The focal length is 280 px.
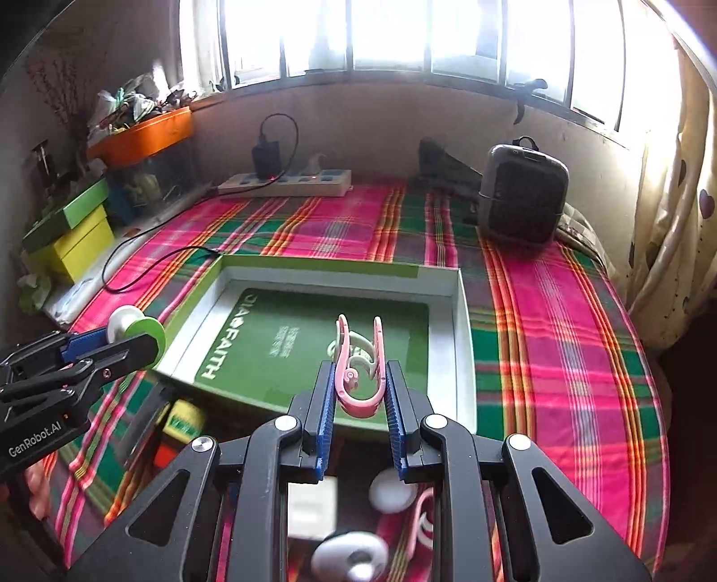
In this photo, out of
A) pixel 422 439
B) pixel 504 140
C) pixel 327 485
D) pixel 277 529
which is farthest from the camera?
pixel 504 140

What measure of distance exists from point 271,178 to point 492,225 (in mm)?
384

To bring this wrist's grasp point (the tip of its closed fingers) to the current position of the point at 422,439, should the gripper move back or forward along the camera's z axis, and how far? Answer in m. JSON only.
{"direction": "back", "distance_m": 0.056}

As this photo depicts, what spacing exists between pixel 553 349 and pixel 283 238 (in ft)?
1.101

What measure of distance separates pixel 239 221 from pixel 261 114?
26.7cm

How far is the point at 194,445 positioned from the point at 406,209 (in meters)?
0.404

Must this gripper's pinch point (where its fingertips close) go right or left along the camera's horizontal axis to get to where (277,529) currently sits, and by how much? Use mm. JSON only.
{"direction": "left", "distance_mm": 18}

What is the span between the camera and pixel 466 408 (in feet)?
0.534

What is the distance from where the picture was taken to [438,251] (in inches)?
12.48

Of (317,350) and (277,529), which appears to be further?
(317,350)

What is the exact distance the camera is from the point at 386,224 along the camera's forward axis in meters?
0.368

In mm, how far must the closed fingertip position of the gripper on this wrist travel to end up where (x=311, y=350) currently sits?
99

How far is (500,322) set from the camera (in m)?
0.237

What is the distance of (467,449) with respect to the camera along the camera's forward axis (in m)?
0.063

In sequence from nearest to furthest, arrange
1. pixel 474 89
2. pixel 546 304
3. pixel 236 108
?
pixel 546 304, pixel 474 89, pixel 236 108

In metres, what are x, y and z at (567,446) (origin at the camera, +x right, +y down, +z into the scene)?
(0.162, 0.113, 0.144)

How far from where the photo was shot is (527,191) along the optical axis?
27.3cm

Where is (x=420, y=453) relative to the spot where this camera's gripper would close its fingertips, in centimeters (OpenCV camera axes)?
(1.7, 0.7, -6.1)

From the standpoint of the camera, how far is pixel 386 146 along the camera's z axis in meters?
0.459

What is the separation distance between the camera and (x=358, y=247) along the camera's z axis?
1.067 feet

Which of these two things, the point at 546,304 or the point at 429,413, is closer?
the point at 429,413

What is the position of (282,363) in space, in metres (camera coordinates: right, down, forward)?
(-0.059, 0.050, 0.211)

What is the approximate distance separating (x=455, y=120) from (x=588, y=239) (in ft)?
1.010

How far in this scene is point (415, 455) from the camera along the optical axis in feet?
0.221

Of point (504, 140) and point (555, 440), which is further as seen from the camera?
point (504, 140)

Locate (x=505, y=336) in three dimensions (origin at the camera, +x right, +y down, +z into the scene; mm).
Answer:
(136, 33, 225)

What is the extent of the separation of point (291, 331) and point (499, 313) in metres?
0.197
